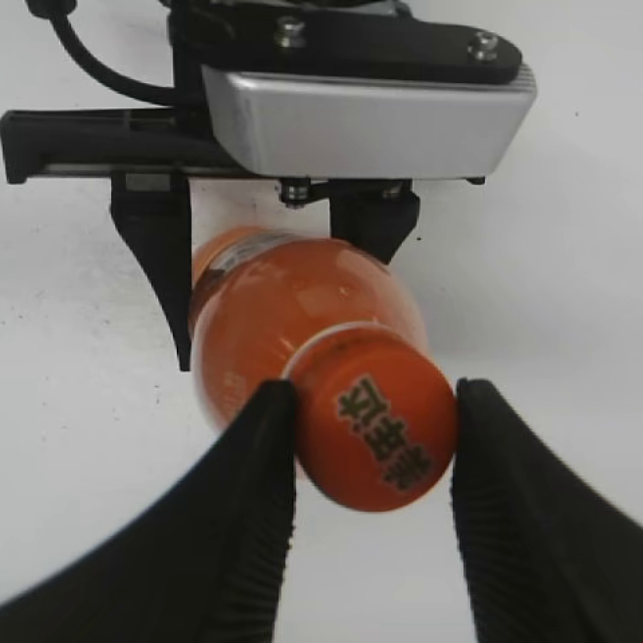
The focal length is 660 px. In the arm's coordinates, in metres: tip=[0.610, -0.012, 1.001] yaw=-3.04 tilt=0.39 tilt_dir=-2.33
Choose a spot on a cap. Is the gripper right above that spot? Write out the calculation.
Cap: pixel (378, 432)
Spot straight below the gripper: (377, 435)
Gap right in the picture ~ -0.003 m
Gap up in the picture ~ 0.005 m
Picture right, in the arm's axes = (cos(yaw), sin(yaw)) = (cos(-3.04), sin(-3.04)) = (-0.995, -0.101)
Picture up, in the arm's axes = (-sin(yaw), cos(yaw)) = (0.101, -0.995)
Move = gap right * picture right + gap up * picture up = -0.003 * (-0.995, -0.101) + 0.005 * (0.101, -0.995) = (0.003, -0.005) m
Goal = tip + move = (0.610, -0.012) + (0.003, -0.005) = (0.613, -0.017) m
Length of the move = sqrt(0.003**2 + (-0.005)**2) = 0.006 m
Lined up (within 0.02 m)? 0.006 < 0.02, so yes
